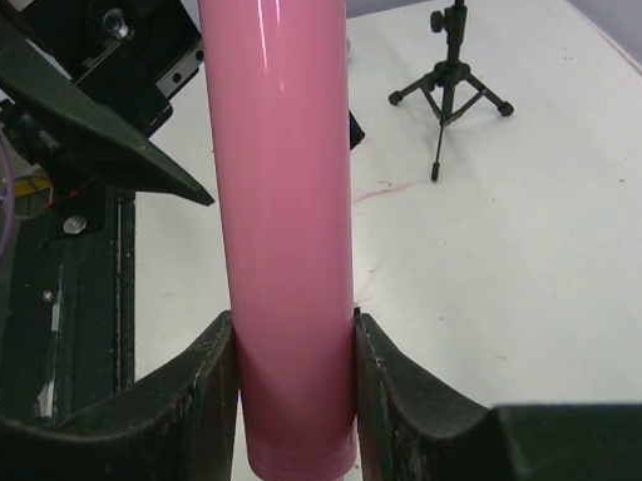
Question: what's the real distance pixel (x=172, y=282) to pixel (x=215, y=371)
Report lengths in centimeters. Digits only.
Answer: 48.2

Question: what's the real distance pixel (x=320, y=429) to pixel (x=62, y=83)
Report lengths in centimeters. Digits only.
Answer: 19.0

Question: what's the real distance pixel (x=235, y=297) to pixel (x=69, y=367)
Report lengths in centimeters. Digits only.
Answer: 47.1

Question: Verify: pixel (x=172, y=282) has smaller depth from the camera than pixel (x=320, y=429).
Answer: no

